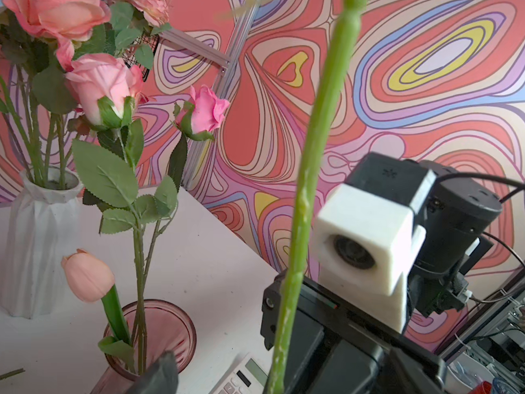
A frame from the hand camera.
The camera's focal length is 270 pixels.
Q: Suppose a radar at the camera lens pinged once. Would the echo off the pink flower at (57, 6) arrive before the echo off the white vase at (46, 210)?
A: Yes.
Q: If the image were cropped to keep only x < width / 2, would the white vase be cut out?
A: No.
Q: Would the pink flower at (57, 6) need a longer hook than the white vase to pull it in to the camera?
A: No.
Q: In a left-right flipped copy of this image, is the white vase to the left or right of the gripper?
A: Right.
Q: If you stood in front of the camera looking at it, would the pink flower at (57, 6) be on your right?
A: Yes.
